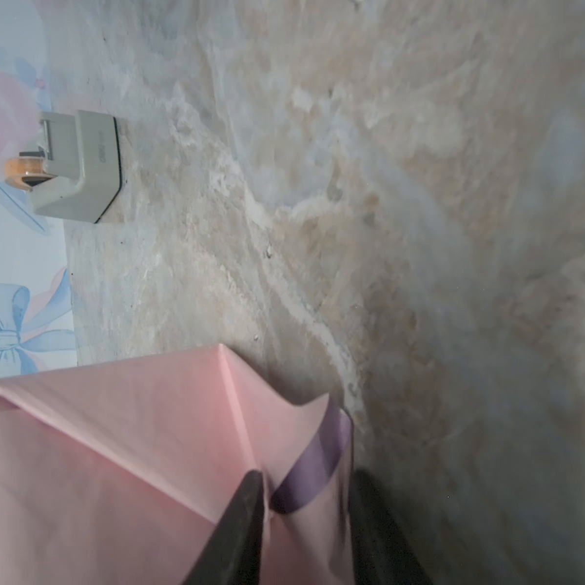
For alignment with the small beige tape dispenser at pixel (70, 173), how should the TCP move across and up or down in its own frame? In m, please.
Left: 0.166 m; up: 0.058 m.
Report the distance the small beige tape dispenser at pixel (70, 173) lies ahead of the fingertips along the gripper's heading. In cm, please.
18.6 cm.
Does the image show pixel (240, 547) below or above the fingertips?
Below.
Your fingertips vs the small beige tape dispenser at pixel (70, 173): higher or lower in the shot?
Lower.
